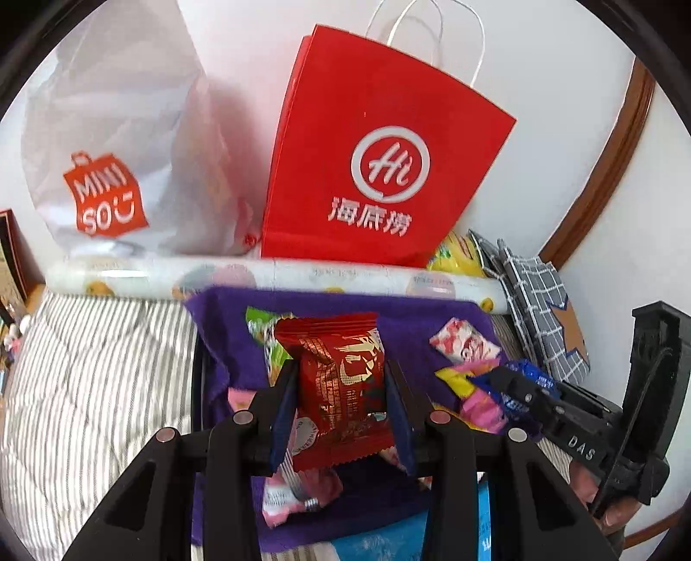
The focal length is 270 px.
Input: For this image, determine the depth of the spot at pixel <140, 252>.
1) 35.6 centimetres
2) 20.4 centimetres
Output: 2
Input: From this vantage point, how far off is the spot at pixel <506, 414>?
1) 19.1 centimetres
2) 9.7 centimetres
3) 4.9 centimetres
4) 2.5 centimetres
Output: 1
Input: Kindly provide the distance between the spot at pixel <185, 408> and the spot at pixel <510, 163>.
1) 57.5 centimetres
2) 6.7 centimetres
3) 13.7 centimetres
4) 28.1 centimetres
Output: 1
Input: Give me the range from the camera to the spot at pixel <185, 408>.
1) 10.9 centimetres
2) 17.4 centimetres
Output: 2
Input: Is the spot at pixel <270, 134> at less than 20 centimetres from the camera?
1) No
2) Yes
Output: 1
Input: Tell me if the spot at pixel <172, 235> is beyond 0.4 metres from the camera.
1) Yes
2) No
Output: 2
